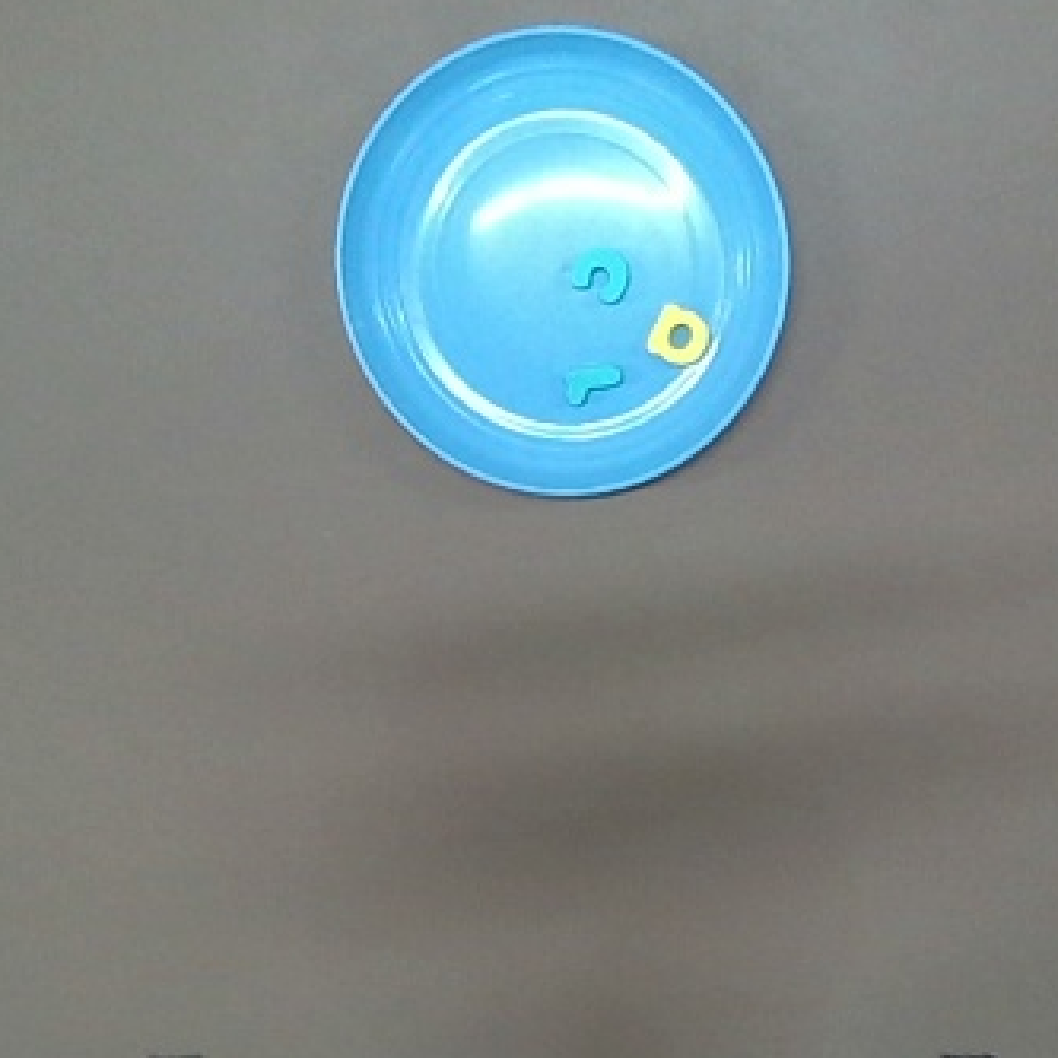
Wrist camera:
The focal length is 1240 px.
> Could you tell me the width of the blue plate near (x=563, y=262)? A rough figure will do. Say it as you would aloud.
Twenty centimetres
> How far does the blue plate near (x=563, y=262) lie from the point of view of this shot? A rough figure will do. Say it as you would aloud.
Fifty-five centimetres
